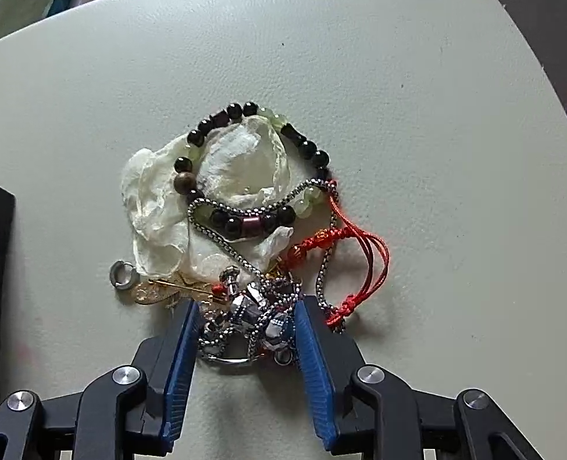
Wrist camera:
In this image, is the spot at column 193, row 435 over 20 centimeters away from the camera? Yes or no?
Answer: No.
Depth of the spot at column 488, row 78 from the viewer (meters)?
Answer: 0.158 meters.
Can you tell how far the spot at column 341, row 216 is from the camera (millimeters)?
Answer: 140 millimeters.
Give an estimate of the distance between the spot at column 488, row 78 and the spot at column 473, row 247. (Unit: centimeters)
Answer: 9.5 centimeters.
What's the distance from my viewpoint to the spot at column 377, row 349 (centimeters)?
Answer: 13.0 centimeters.
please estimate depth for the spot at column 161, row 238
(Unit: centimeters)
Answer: 13.7 centimeters.
